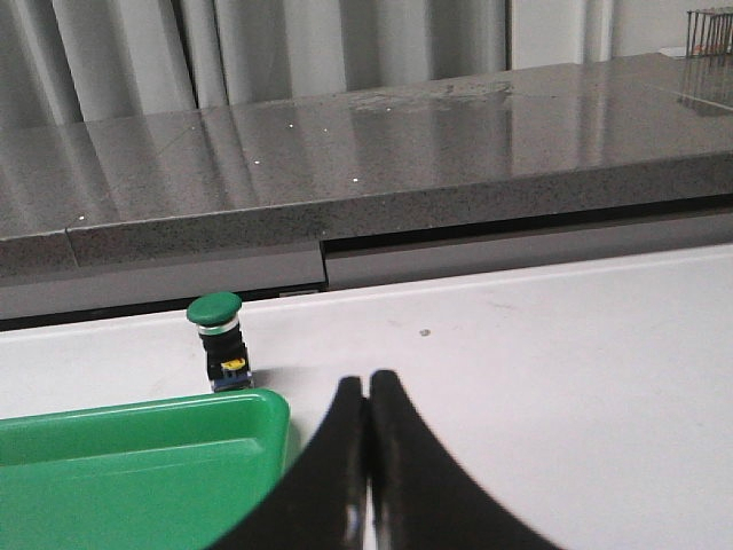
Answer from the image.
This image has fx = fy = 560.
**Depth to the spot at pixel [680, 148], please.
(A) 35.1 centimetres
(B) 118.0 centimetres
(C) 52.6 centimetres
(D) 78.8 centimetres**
C

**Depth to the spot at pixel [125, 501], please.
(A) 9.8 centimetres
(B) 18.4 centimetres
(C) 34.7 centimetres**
C

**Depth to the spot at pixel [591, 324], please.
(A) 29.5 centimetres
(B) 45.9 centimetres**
B

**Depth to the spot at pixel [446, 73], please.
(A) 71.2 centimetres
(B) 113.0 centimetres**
B

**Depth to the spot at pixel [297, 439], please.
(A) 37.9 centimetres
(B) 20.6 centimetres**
A

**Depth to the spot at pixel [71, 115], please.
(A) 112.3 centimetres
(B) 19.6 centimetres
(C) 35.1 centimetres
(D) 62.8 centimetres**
A

